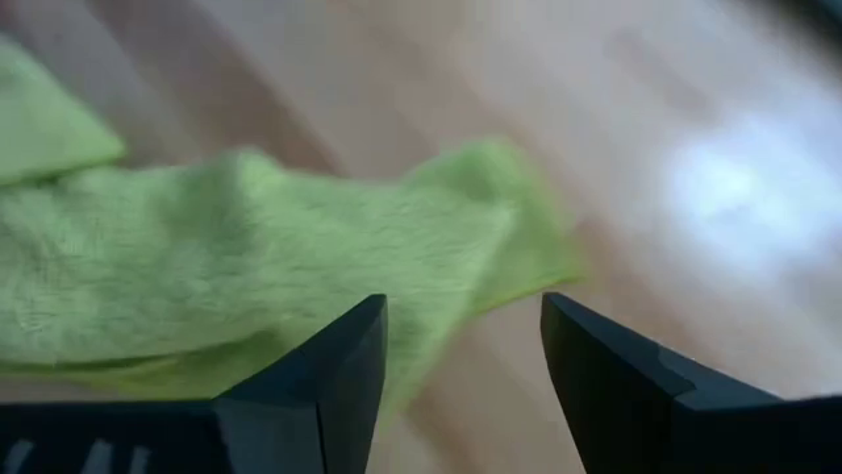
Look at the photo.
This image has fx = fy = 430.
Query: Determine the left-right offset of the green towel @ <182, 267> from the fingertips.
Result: Left 4.2 in.
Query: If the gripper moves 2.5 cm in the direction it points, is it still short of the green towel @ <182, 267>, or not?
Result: Yes.
